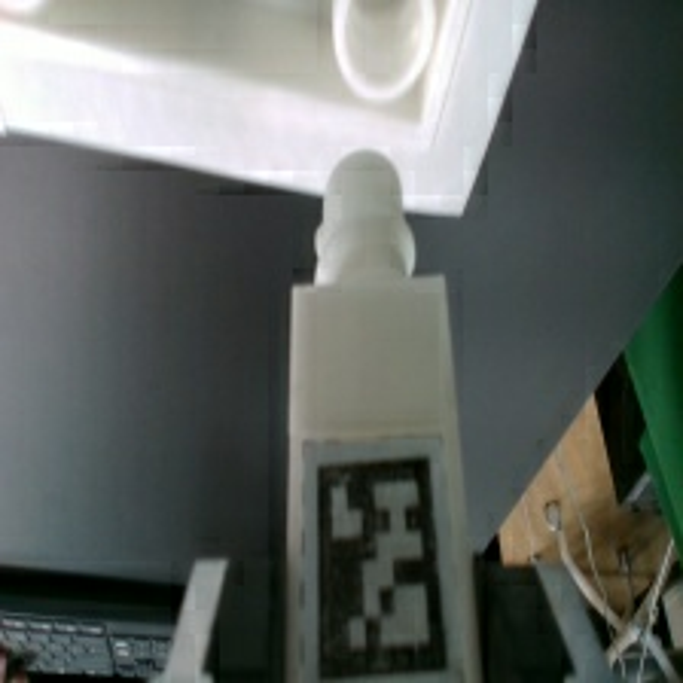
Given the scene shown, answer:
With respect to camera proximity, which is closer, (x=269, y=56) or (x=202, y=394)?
(x=269, y=56)

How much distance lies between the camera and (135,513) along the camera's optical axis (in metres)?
0.38

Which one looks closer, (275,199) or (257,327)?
(275,199)

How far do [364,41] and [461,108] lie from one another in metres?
0.04

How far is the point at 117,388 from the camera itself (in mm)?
297

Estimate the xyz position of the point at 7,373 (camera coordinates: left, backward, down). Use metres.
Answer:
(0.201, -0.286, 0.012)

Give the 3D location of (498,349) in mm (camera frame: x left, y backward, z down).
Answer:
(-93, -293, 4)

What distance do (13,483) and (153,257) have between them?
0.20 metres

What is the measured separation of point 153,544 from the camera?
0.41m

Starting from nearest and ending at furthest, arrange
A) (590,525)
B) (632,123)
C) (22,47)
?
(22,47) < (632,123) < (590,525)

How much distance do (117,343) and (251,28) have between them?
15.6cm

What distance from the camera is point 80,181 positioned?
218 mm

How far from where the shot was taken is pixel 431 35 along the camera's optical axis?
156 millimetres

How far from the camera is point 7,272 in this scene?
0.24 metres

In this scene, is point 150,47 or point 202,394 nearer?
point 150,47

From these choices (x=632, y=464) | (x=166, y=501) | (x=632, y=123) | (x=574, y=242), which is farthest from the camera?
(x=632, y=464)

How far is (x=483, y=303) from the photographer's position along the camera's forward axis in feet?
0.89

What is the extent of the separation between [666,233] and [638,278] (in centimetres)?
2.1

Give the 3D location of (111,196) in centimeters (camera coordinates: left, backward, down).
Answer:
(10.9, -22.3, -3.6)

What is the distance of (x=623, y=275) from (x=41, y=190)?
0.29 m

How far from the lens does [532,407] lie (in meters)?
0.33

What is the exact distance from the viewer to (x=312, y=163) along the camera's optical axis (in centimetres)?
17.9

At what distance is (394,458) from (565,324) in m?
0.24
